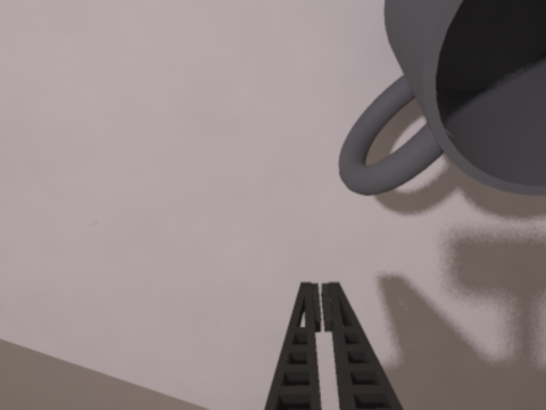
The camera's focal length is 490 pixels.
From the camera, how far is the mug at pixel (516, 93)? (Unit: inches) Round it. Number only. 7
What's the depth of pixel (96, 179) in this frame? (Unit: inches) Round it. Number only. 9
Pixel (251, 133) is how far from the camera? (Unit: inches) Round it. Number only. 9
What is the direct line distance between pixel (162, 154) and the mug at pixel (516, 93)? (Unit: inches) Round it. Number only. 6
